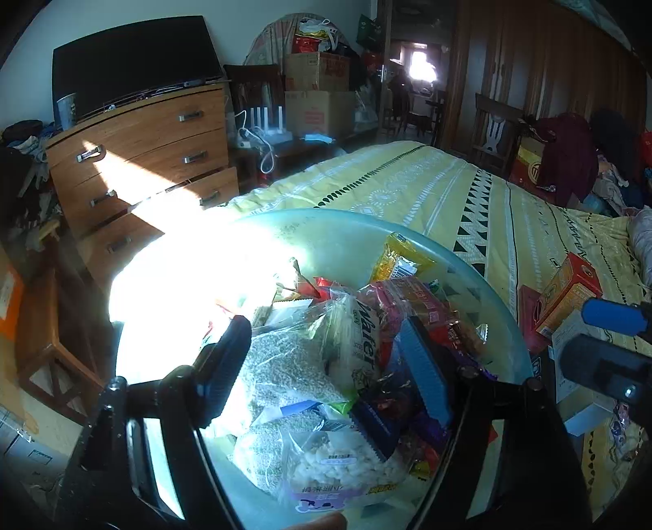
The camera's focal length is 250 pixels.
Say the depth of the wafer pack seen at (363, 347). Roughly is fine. approx. 0.16 m
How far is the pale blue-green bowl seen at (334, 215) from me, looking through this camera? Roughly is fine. approx. 0.31 m
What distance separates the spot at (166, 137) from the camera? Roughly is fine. approx. 0.74 m
